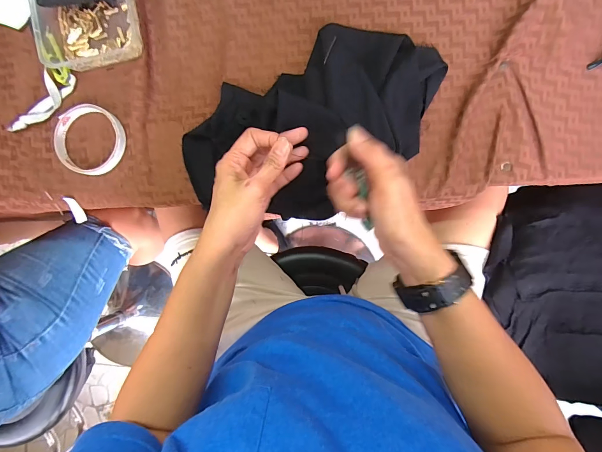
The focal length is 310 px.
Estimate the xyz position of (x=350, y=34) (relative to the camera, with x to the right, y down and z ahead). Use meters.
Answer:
(0.057, -0.223, 0.363)

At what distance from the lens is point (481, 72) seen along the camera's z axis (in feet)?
1.222

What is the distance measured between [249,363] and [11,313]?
458 mm

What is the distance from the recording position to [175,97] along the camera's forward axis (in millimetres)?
399

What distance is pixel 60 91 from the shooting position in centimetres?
38.9

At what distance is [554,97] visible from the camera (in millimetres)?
371

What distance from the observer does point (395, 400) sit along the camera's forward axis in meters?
0.248

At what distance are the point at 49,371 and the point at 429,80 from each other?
30.06 inches

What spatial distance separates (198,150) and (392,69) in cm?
24.7

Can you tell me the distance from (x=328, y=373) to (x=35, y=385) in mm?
566

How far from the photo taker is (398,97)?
0.357 metres

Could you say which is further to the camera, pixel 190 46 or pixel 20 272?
pixel 20 272

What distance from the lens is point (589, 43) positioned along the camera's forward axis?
367 mm

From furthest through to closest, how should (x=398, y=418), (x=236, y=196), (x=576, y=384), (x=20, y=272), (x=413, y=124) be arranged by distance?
(x=20, y=272) → (x=576, y=384) → (x=413, y=124) → (x=236, y=196) → (x=398, y=418)

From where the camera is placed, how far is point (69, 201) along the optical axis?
0.395 m

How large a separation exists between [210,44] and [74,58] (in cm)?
16.9

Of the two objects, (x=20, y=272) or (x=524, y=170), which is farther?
(x=20, y=272)

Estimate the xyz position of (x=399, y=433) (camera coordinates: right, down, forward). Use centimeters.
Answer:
(7.2, 15.2, 22.9)

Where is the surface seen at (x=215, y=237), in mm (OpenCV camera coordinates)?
(-76, 10, 279)

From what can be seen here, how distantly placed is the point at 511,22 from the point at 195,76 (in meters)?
0.390

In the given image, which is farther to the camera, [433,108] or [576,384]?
[576,384]

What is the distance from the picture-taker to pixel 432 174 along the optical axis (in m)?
0.383

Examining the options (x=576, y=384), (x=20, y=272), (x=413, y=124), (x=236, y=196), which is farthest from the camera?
(x=20, y=272)
